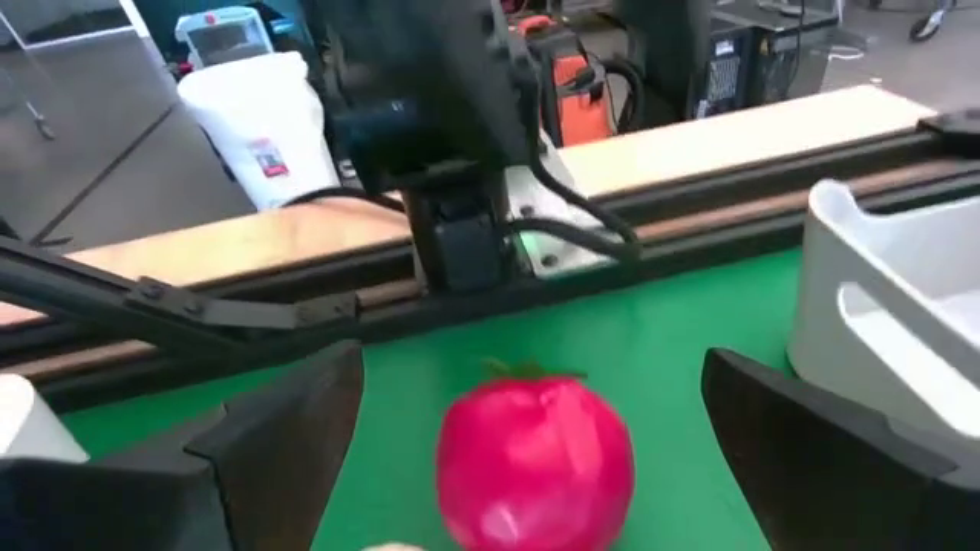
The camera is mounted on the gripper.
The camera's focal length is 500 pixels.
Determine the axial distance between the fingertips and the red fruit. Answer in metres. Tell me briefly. The red fruit: 0.020 meters.
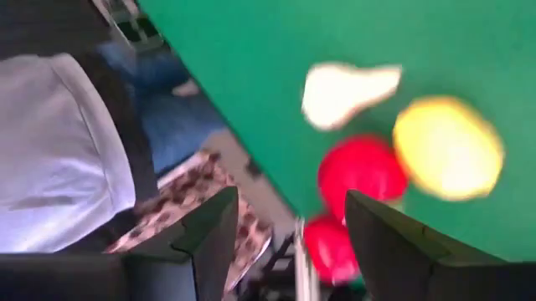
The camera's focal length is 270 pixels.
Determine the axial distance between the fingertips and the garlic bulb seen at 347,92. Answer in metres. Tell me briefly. The garlic bulb seen at 347,92: 0.105 meters.
